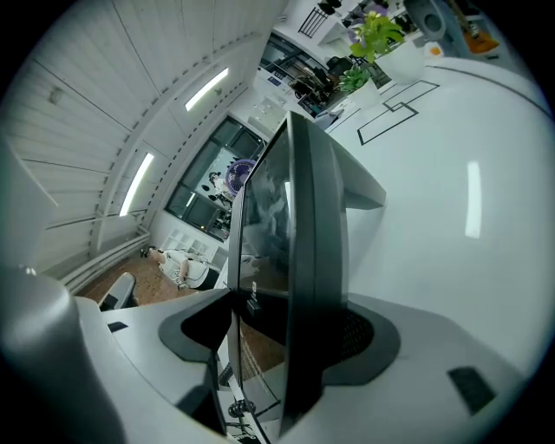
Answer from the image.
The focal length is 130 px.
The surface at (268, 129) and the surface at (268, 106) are 2.0 feet apart.
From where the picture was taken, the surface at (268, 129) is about 8.6 feet away.
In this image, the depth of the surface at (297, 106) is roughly 8.7 feet.
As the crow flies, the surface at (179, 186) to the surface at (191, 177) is 1.2 feet.
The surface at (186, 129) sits 6.5 feet from the camera.
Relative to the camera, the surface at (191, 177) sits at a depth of 9.0 feet.
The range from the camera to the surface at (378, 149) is 0.5 feet.
